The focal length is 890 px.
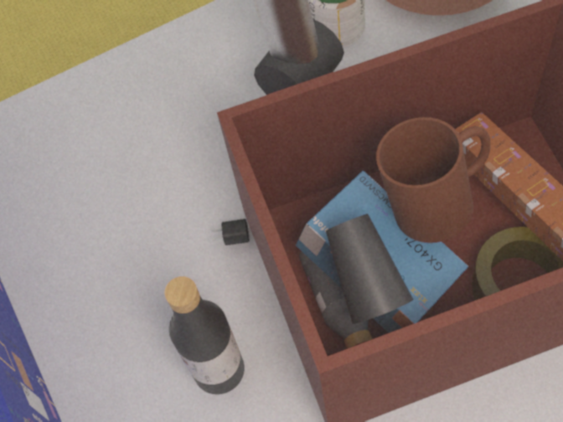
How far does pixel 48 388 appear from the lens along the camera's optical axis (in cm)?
103.6

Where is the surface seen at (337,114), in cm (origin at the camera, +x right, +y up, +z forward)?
(6.1, 10.7, 98.4)

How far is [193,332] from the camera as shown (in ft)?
2.852

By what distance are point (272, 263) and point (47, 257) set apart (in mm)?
360

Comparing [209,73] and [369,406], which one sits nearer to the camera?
[369,406]

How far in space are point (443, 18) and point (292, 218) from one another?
37.1 centimetres

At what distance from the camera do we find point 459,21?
1230 mm

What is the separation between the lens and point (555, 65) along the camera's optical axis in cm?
102.1

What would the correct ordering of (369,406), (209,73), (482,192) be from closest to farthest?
(369,406) < (482,192) < (209,73)

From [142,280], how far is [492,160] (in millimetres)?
439

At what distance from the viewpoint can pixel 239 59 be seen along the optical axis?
4.047 ft

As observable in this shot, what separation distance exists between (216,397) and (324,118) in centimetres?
33.6

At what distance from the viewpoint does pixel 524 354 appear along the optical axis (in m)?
0.978

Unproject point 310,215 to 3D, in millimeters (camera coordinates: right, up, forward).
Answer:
(36, -6, 1105)

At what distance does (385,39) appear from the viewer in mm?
1227

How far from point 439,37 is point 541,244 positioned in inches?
10.37

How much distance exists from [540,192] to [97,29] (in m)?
1.351

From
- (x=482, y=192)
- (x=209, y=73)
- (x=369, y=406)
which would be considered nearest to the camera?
(x=369, y=406)

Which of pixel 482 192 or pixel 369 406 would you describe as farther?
pixel 482 192

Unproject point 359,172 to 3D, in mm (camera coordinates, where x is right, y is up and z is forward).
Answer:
(97, 48, 1112)

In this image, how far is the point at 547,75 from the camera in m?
1.052

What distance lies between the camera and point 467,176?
0.894m
